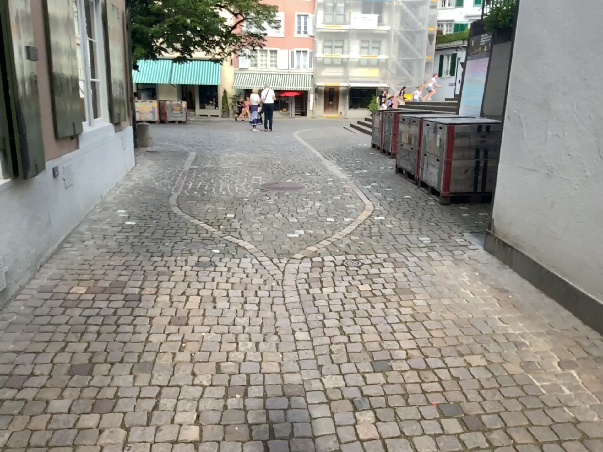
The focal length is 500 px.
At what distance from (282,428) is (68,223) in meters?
2.99

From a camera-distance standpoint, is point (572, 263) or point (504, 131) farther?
point (504, 131)

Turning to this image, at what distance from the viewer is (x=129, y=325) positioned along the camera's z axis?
2.92 m

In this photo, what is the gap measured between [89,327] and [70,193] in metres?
1.86

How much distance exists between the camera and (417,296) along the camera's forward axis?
3.39 m

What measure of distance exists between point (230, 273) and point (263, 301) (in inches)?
22.1

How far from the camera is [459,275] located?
12.2 ft

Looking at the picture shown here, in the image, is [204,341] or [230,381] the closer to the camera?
[230,381]

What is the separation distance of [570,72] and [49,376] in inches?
135

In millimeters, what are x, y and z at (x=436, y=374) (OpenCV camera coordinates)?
(701, 745, 2510)

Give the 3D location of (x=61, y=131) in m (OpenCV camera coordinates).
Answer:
(-2.03, -0.81, 4.30)

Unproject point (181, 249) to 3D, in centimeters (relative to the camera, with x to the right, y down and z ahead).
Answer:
(-97, 20, 421)

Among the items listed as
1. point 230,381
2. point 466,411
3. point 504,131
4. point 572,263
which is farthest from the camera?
point 504,131

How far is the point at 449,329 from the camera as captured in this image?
2947mm

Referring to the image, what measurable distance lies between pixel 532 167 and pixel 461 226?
136 cm

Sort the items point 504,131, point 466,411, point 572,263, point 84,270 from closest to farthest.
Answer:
point 466,411, point 572,263, point 84,270, point 504,131

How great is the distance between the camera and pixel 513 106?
12.4 ft

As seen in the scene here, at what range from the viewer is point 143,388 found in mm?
2346

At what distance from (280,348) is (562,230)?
1962 mm

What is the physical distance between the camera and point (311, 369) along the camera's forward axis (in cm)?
257

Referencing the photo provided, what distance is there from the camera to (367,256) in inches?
162

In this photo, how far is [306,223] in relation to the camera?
4.98 meters
